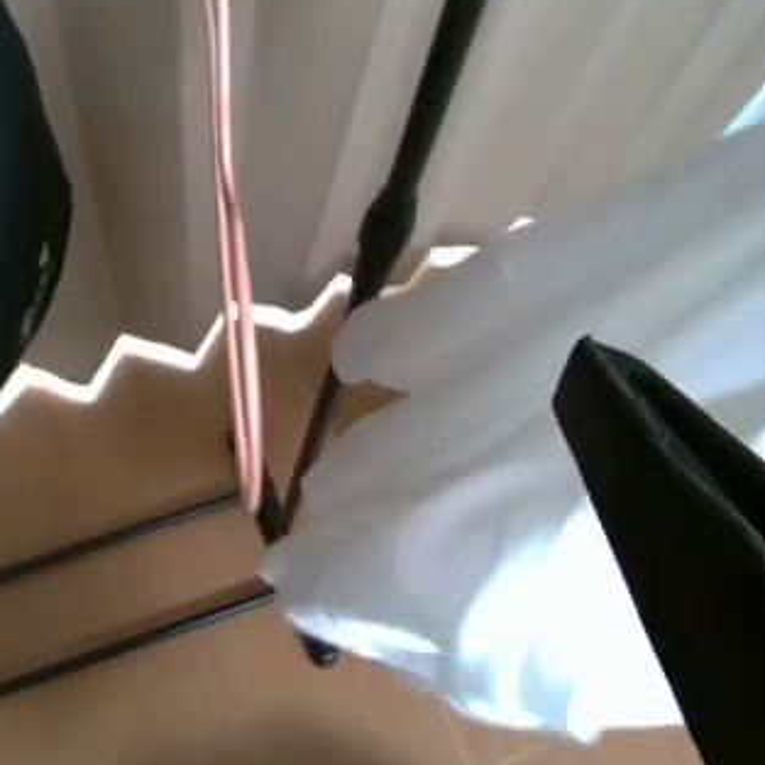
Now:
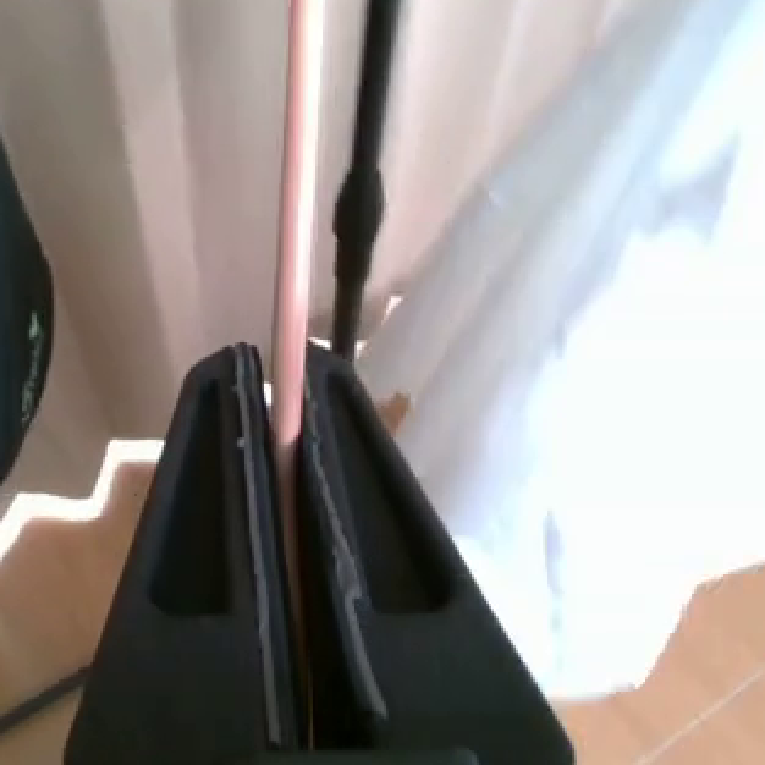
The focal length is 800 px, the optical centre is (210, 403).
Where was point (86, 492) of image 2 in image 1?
[86, 379]
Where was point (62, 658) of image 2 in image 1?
[37, 533]
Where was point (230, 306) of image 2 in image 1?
[264, 228]
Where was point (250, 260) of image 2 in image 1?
[293, 186]
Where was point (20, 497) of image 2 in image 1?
[24, 369]
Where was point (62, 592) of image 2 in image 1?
[48, 470]
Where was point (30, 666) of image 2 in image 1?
[7, 533]
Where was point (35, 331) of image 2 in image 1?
[45, 258]
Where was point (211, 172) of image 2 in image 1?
[268, 94]
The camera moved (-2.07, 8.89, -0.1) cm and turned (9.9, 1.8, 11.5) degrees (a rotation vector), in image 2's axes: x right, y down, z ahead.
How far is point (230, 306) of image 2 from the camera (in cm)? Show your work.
In image 1: (264, 228)
Lens distortion: small
Corrected for the turn = (264, 228) rotated by (-9.9, -1.8, -11.5) degrees = (217, 364)
Shift in y = 364 - 306 = 58 px
Pixels from centre = 364 - 403 = -39 px
Depth = (focal length * move down - pixels from centre * move ahead) / shift = (800 * 8.89 - (-39) * (-0.1)) / 58 = (7112 - 3.9) / 58 = 7108.1 / 58 = 122.6 cm
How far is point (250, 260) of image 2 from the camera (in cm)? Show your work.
In image 1: (293, 186)
Lens distortion: small
Corrected for the turn = (293, 186) rotated by (-9.9, -1.8, -11.5) degrees = (236, 319)
Shift in y = 319 - 260 = 59 px
Pixels from centre = 319 - 403 = -84 px
Depth = (focal length * move down - pixels from centre * move ahead) / shift = (800 * 8.89 - (-84) * (-0.1)) / 59 = (7112 - 8.4) / 59 = 7103.6 / 59 = 120.4 cm
